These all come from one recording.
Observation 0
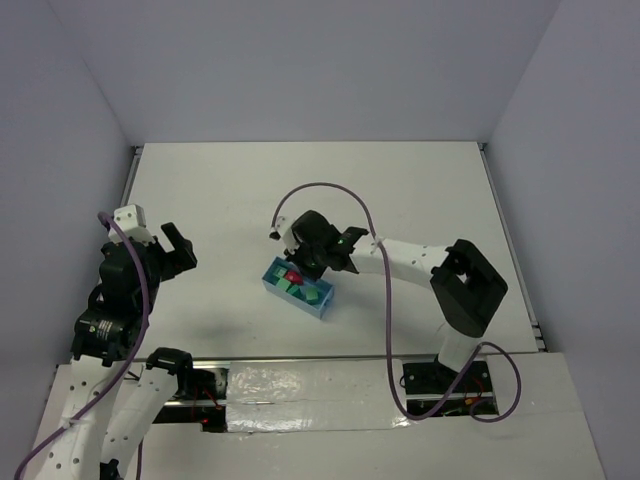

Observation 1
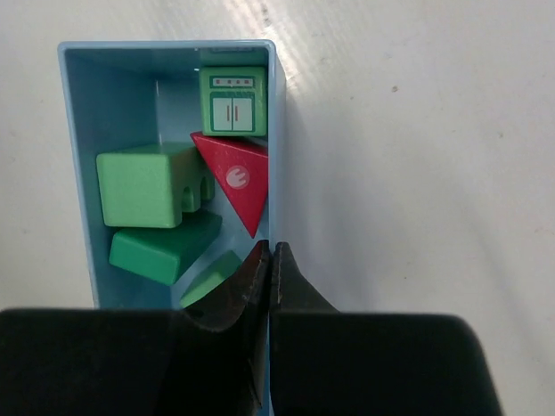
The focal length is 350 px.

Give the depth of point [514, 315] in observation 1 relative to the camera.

Approx. 21.6 cm.

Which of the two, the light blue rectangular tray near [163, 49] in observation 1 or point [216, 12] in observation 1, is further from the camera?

Point [216, 12] in observation 1.

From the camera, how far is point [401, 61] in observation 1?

Approx. 17.9 cm.

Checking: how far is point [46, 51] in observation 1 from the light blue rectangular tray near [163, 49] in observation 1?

Approx. 10.7 cm.

